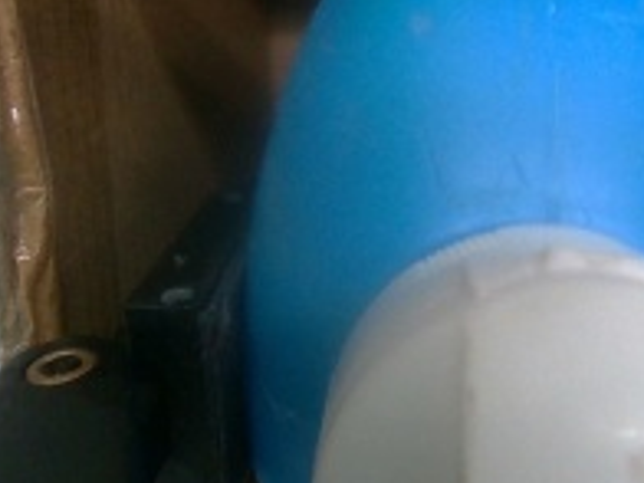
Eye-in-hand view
Query: Compute the depth of the spot at (225, 257) in camera coordinates.
Result: 0.083 meters
Query: What's the z-distance of the blue plastic bottle at pixel (501, 116) from the camera?
Result: 0.069 meters
Query: What is the true 3D distance from the spot at (149, 363) to the blue plastic bottle at pixel (501, 116)?
Result: 0.043 meters
Query: Is the spot at (205, 428) less than 0.04 meters out from the lens? (yes/no)
Result: no
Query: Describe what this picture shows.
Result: It is a blurry close-up of a blue plastic container with a rounded white cap, with dark parts and a brown surface at the left.
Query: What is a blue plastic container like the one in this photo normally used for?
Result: It is normally used for holding and storing a product such as a liquid.
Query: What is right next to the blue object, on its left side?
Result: A dark, blocky black part is next to it on the left.
